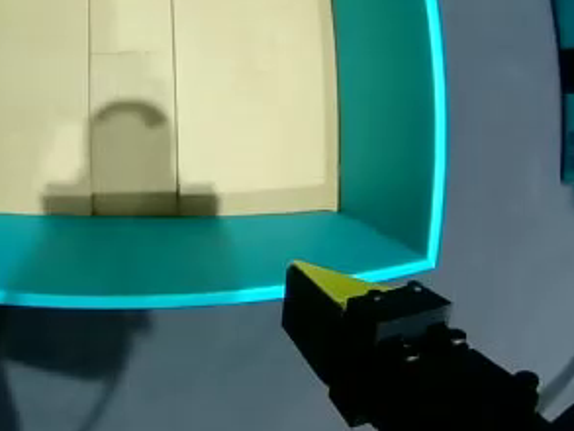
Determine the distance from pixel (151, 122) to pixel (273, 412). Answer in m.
approx. 0.334 metres
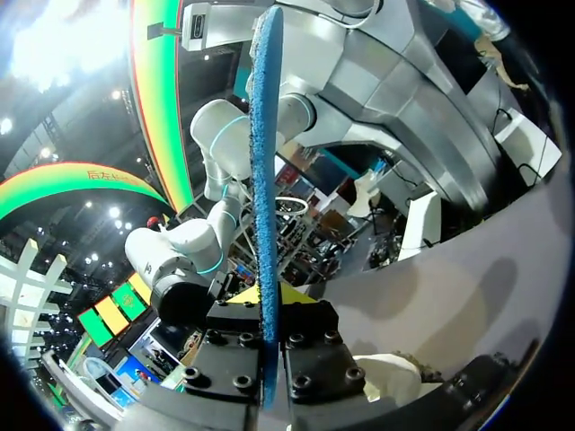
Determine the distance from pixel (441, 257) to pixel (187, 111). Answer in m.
approx. 6.128 metres
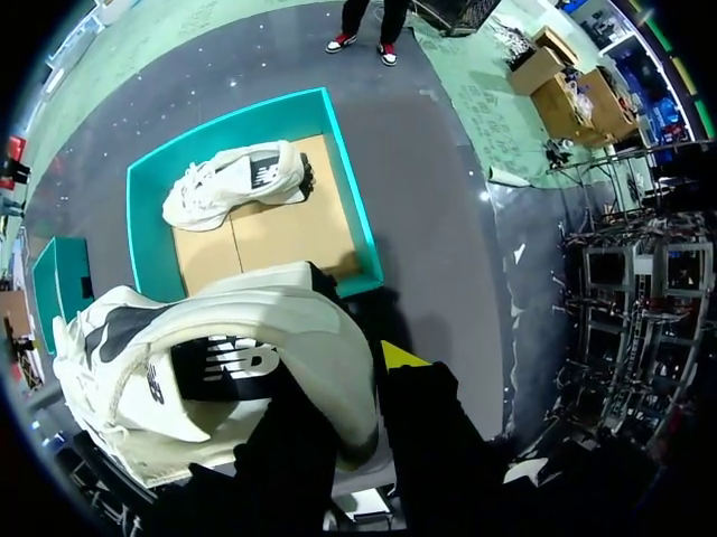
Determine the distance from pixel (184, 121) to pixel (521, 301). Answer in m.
approx. 1.943 metres
